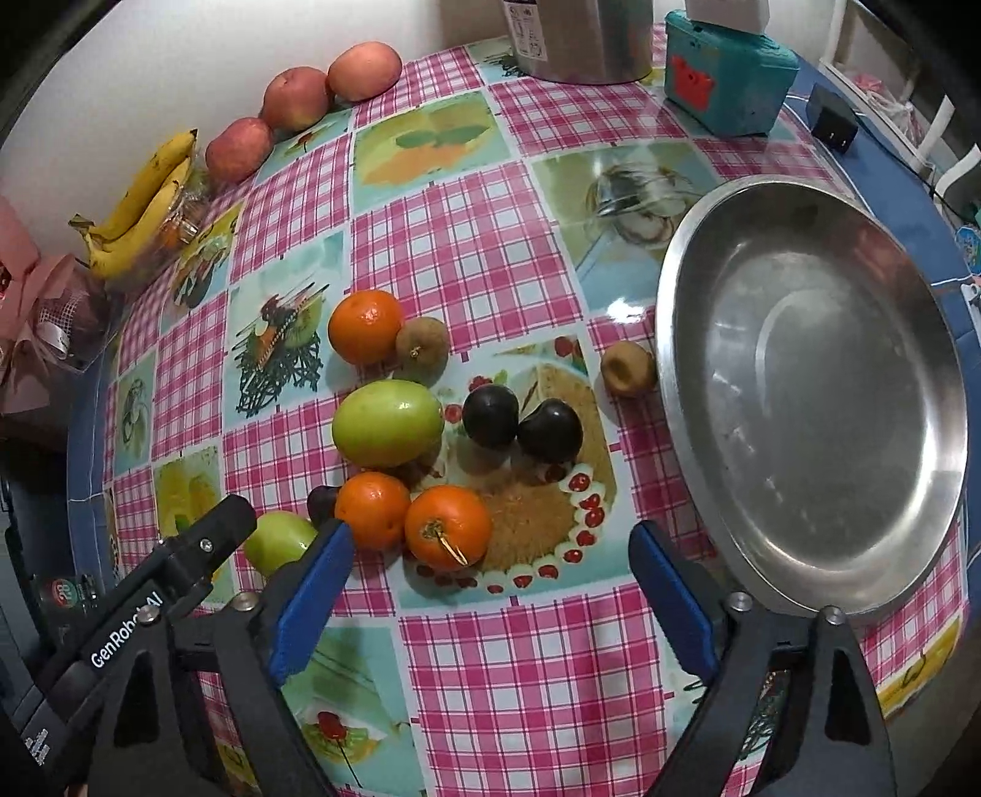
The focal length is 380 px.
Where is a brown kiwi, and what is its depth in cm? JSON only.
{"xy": [422, 343], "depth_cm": 16.6}
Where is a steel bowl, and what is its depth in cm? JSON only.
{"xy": [809, 399], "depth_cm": 14.1}
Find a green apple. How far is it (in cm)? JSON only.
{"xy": [385, 422], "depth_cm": 15.1}
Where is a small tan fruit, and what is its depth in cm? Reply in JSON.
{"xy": [625, 367], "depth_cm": 14.5}
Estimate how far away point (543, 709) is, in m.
0.14
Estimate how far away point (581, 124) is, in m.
0.20
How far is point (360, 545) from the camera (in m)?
0.15
